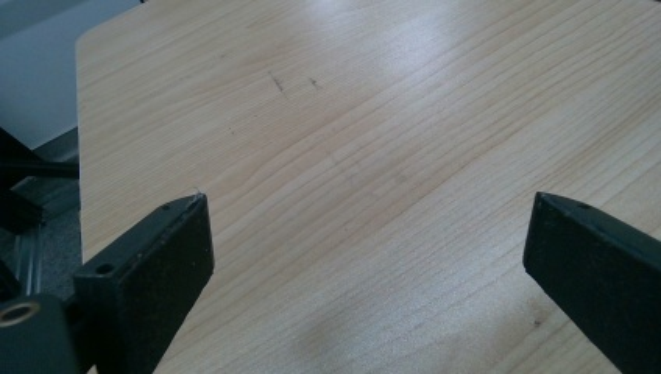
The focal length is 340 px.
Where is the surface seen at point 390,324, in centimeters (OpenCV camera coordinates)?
(2.4, 5.6, 13.7)

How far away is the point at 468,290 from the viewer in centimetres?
13.7

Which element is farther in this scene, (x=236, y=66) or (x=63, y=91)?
(x=63, y=91)

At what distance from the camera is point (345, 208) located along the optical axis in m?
0.17

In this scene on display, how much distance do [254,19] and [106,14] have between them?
1.17 meters

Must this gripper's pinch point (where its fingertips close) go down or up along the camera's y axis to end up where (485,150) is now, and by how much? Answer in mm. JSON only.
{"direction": "up", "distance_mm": 26}

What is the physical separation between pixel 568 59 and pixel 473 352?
0.17 metres

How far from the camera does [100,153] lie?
0.24m

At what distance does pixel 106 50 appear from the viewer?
34.6cm

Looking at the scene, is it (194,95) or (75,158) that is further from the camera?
(75,158)

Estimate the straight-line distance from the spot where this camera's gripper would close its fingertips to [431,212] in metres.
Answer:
0.06

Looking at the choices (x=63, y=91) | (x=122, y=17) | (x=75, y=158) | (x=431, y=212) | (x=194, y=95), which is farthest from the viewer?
(x=75, y=158)

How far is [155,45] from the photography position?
12.82 inches

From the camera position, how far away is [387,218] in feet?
0.53

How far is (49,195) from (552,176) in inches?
60.95

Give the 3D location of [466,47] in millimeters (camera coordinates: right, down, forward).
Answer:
(87, -90, 216)

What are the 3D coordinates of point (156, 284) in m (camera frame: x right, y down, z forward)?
(-0.036, 0.020, 0.071)

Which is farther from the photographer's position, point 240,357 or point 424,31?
point 424,31

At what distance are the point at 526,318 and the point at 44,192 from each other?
1.58m

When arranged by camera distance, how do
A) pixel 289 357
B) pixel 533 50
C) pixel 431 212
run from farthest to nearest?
pixel 533 50 → pixel 431 212 → pixel 289 357

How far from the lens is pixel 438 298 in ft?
0.45

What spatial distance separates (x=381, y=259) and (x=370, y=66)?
5.41 inches

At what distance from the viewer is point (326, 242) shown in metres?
0.16

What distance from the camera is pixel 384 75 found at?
0.22 metres

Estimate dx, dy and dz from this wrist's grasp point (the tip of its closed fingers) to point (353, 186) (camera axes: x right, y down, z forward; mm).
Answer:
(2, -8, 64)

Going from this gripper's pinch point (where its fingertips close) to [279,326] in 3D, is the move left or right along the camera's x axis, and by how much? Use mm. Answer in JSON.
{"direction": "left", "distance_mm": 32}

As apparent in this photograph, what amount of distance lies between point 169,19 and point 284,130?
0.24 m
